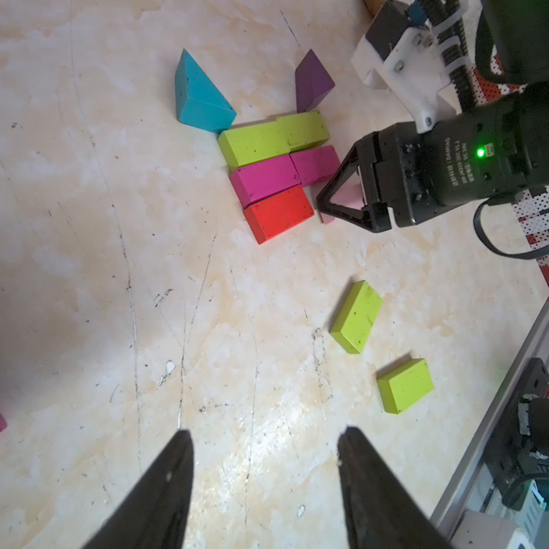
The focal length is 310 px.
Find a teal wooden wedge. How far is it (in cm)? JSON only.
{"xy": [201, 94], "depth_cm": 23.1}
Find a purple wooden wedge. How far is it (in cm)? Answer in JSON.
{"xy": [313, 81], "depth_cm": 30.4}
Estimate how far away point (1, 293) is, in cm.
17.2
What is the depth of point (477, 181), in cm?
19.1
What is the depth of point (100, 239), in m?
0.20
